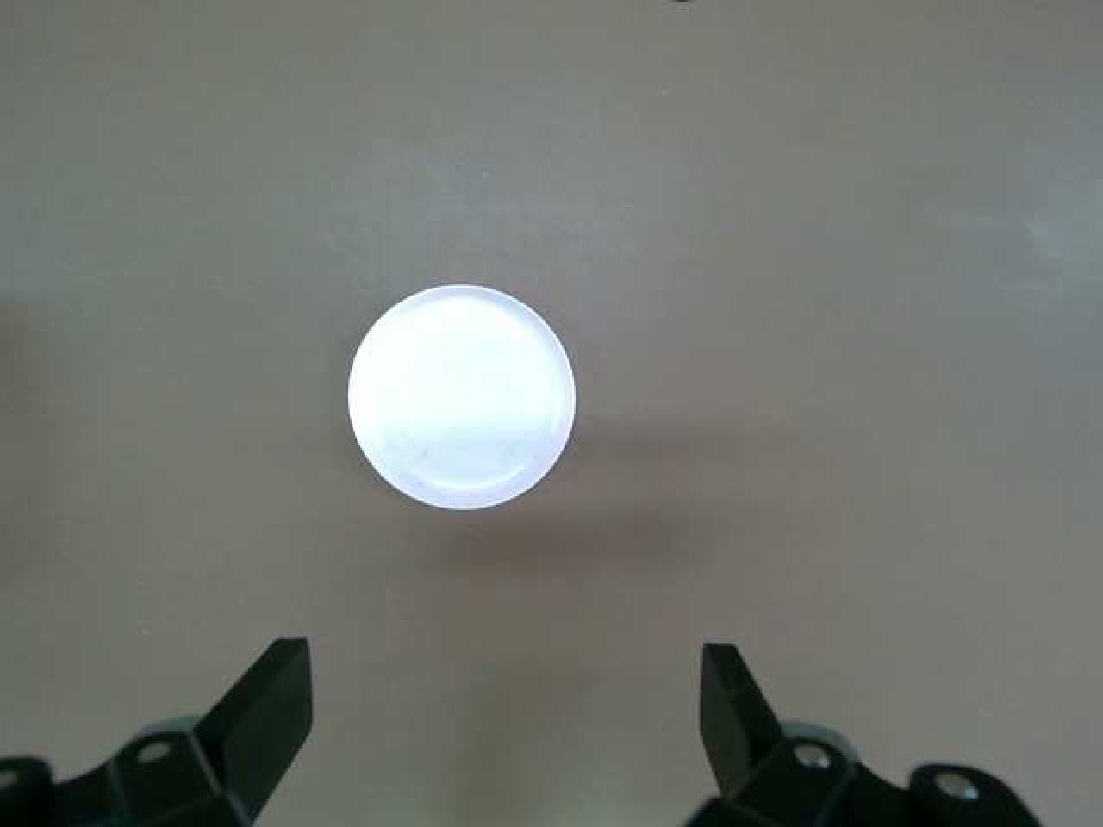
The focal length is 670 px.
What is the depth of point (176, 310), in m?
0.543
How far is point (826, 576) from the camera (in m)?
0.603
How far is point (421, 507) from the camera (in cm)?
57.7
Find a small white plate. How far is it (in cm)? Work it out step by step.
Position in the image: (461, 383)
Opposite edges: (348, 397), (574, 397)
Apparent size = 574 - 348 = 226 px
Actual size: about 18.6 cm
Depth = focal length * actual size / apparent size = 670 * 18.6 / 226 = 55.1 cm
